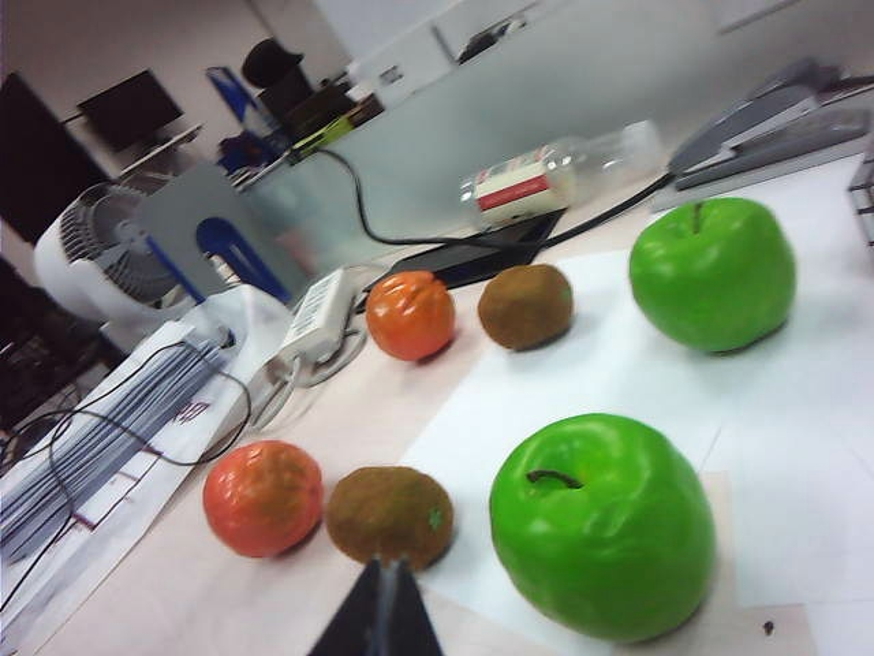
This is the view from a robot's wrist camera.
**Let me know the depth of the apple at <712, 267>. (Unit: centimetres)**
~30.5 centimetres

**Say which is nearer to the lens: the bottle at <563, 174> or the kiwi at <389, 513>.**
the kiwi

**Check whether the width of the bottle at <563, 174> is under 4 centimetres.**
no

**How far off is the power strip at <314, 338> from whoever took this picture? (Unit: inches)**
~25.2 inches

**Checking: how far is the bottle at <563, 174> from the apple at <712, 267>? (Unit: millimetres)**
~305 millimetres

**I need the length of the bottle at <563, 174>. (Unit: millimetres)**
~204 millimetres

